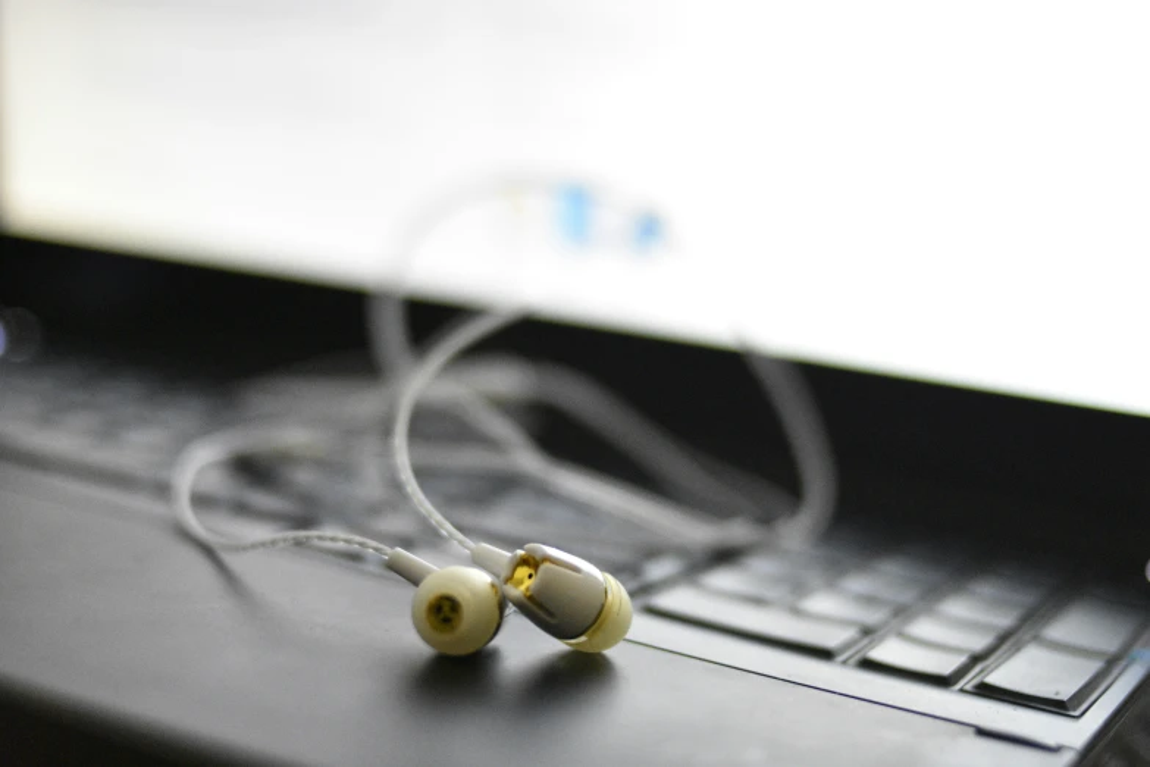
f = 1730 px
distance the keyboard key at <755, 620> to the earbud ear tip at <457, 610> = 0.051 m
range to the white earbud at <561, 594> = 0.233 m
the earbud ear tip at <457, 610> aperture needed = 0.012 m
depth reading for the earbud ear tip at <457, 610> = 0.233 m
the white earbud at <561, 594> span across = 0.011 m
